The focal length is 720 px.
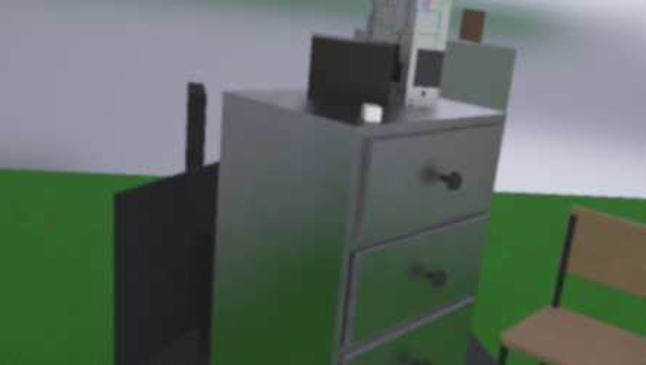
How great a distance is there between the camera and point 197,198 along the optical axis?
4.671ft

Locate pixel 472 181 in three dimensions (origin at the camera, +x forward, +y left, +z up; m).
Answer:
(1.088, -0.228, 0.003)

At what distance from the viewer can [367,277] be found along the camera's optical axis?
0.946m

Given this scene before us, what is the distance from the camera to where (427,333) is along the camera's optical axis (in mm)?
1105

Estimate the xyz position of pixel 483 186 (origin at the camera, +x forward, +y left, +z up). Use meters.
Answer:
(1.121, -0.254, -0.006)

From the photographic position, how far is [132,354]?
4.322ft

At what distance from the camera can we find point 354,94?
3.442ft

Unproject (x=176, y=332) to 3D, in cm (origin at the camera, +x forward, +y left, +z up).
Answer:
(144.1, 28.6, -29.5)

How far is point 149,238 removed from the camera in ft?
4.270

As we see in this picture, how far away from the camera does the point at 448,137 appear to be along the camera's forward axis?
1.008 m

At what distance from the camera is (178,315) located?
4.708ft

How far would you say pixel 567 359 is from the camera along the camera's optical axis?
84.88 inches
